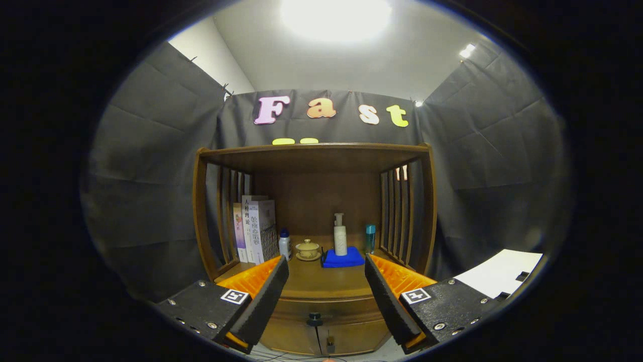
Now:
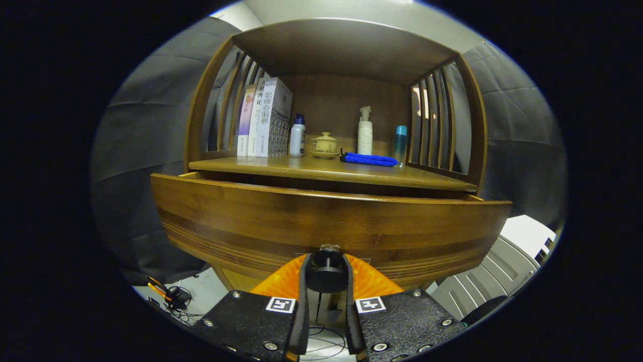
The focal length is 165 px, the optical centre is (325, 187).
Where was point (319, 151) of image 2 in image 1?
[303, 257]
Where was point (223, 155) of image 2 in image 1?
[231, 265]
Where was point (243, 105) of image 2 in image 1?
[234, 221]
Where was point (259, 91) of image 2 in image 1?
[245, 211]
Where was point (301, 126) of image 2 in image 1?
[286, 239]
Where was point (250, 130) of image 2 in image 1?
[246, 245]
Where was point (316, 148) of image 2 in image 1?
[301, 255]
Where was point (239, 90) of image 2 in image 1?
[228, 212]
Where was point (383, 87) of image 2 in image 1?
[355, 179]
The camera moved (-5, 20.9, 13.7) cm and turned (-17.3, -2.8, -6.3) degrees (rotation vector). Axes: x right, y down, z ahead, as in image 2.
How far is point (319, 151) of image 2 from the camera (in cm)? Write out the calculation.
Same point in image 1: (303, 257)
Lens distortion: too large to triangulate
Depth: about 43.7 cm
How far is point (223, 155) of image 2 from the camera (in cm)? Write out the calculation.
Same point in image 1: (231, 265)
Lens distortion: too large to triangulate
Depth: about 33.3 cm
